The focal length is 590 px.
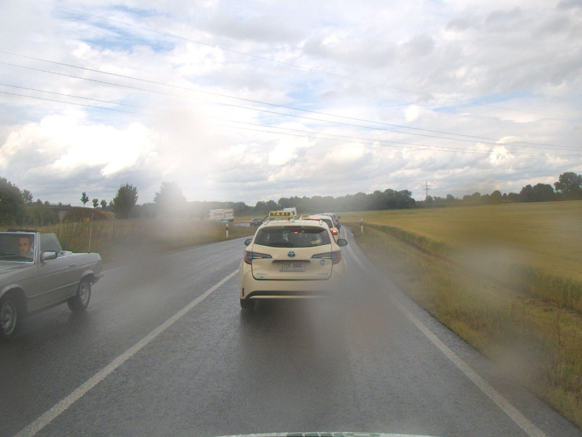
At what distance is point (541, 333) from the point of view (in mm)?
7739

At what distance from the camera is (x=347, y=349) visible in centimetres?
877

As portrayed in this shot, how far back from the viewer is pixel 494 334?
7.79 m

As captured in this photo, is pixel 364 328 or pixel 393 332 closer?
pixel 393 332

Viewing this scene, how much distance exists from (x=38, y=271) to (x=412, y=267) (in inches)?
439

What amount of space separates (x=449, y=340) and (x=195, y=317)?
380cm

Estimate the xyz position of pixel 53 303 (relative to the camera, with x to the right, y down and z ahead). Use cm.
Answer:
(-336, 115, 838)

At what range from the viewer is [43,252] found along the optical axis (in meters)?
8.90

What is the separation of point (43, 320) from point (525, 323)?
22.4ft

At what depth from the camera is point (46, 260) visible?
866 centimetres

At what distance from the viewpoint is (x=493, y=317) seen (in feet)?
28.8

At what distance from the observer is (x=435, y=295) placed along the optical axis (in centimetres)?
1086

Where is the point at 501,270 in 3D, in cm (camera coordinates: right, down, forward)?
(686, 161, 1904)

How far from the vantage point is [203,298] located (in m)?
11.2

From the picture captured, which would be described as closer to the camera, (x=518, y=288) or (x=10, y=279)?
(x=10, y=279)

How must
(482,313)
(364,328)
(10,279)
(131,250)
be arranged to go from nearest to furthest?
1. (10,279)
2. (364,328)
3. (482,313)
4. (131,250)

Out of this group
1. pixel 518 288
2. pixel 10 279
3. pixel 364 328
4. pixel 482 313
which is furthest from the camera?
pixel 518 288

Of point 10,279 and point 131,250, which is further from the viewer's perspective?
point 131,250

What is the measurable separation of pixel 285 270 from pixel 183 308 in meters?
2.30

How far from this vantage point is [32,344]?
24.1 feet

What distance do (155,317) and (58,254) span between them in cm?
173

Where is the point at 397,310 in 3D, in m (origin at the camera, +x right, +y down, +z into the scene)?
(1.79, 1.46, 9.78)

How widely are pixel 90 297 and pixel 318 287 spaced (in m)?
3.98
